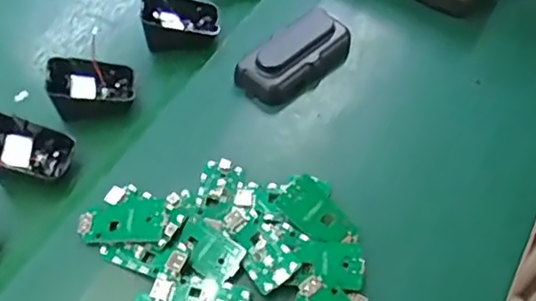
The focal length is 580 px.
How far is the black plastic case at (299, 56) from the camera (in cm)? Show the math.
Opposite edges: (248, 96), (342, 23)
True size ≈ 10.1 cm
Size in pixels = √((342 - 248)² + (96 - 23)²) = 119 px
Distance from the camera = focal length × true size / size in pixels = 580 × 10.1 / 119 = 49.2 cm
